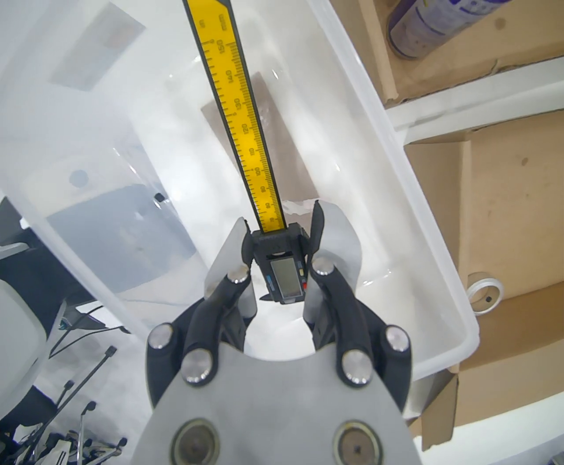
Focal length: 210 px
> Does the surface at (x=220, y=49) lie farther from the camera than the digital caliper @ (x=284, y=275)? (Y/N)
N
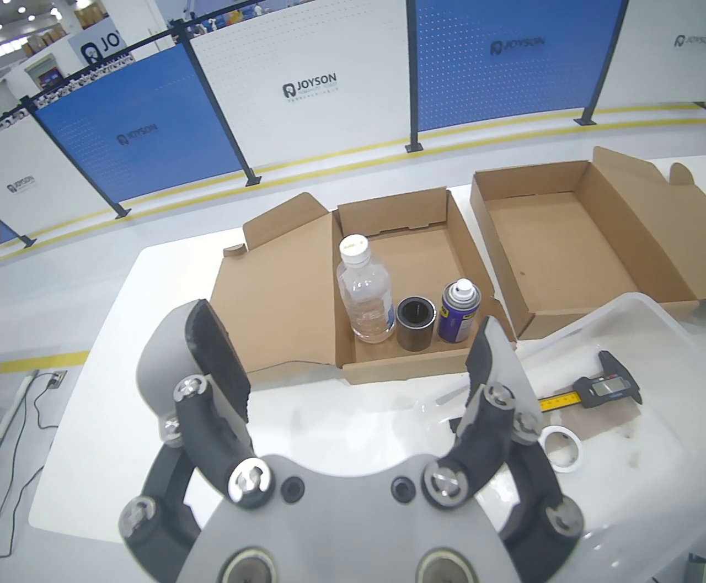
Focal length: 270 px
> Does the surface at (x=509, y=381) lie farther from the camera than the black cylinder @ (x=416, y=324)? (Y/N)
N
